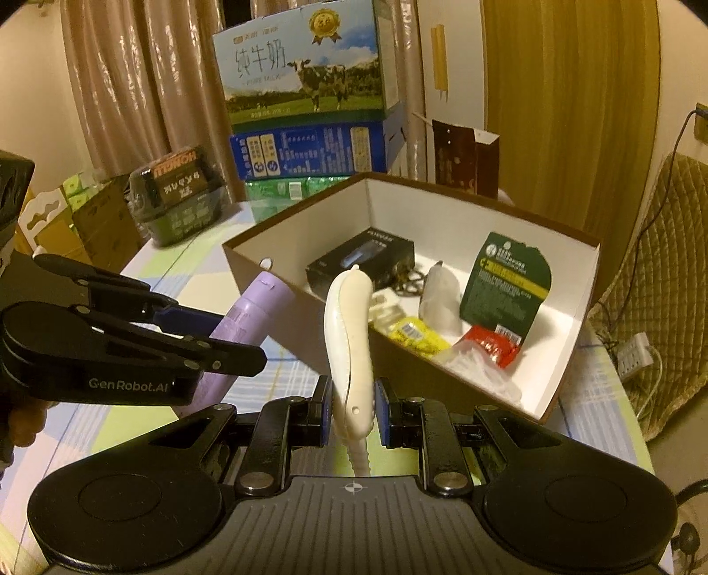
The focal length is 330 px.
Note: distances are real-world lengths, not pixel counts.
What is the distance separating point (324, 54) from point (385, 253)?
12.12 inches

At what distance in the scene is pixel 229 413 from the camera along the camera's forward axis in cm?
8.2

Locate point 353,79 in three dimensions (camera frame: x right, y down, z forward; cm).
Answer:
(0.2, -32.4, 39.1)

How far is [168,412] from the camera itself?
0.318 m

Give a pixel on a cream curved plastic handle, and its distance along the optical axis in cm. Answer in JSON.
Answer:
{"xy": [348, 336], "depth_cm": 13.0}

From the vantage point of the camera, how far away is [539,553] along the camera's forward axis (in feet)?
0.111

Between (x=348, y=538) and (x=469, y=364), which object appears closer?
(x=348, y=538)

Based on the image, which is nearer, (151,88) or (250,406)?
(250,406)

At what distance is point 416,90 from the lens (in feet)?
3.731

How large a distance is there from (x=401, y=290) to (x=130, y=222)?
135.1cm

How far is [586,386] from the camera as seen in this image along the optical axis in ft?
0.919

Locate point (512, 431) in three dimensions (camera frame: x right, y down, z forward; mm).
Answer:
(41, 32, 74)

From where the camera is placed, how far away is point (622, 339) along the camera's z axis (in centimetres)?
66.4

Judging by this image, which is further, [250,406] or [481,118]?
[481,118]

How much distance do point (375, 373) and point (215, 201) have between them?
565mm

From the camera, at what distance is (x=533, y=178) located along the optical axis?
633 millimetres

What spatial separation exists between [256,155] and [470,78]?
509 millimetres

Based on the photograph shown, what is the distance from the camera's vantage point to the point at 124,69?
3.307 ft
